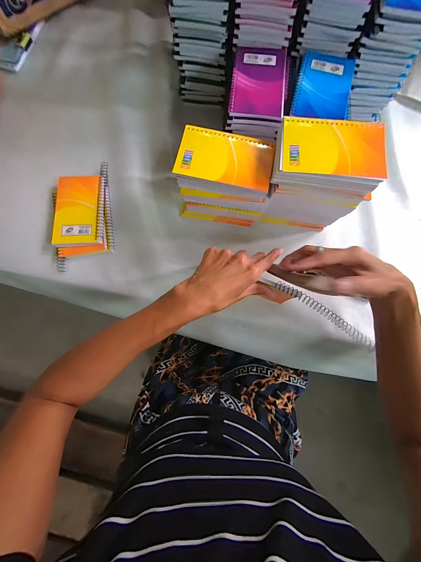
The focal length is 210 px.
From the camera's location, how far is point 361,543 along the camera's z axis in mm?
178

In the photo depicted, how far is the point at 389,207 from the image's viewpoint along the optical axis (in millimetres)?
417

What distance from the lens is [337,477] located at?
1.09m

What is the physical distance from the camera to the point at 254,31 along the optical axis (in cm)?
33.4

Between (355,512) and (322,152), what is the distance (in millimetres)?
1591

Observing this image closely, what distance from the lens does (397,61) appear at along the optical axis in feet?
1.13

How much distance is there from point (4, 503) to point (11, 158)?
1.764 ft

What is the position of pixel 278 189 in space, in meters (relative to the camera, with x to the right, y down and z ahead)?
(0.098, -0.132, 0.305)

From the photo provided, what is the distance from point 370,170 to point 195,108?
0.38 meters

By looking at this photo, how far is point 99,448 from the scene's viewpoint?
1.11 metres

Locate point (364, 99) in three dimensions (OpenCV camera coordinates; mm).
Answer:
(298, -352, 409)

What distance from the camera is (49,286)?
0.39 metres

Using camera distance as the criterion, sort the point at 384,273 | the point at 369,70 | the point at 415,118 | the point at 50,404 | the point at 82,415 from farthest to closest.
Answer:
1. the point at 82,415
2. the point at 415,118
3. the point at 369,70
4. the point at 384,273
5. the point at 50,404

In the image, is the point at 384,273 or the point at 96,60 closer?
the point at 384,273

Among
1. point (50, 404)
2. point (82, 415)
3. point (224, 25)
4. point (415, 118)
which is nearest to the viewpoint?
point (50, 404)

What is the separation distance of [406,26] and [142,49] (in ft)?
1.63

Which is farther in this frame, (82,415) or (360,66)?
(82,415)

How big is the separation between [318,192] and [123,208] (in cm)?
33.5

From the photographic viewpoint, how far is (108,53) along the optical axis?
1.532 feet

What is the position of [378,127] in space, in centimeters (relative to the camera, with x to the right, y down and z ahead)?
(21.8, -19.9, 27.4)

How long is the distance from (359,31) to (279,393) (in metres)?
0.63

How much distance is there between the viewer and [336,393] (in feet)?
3.90

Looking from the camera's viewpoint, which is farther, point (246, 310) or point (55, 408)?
point (246, 310)
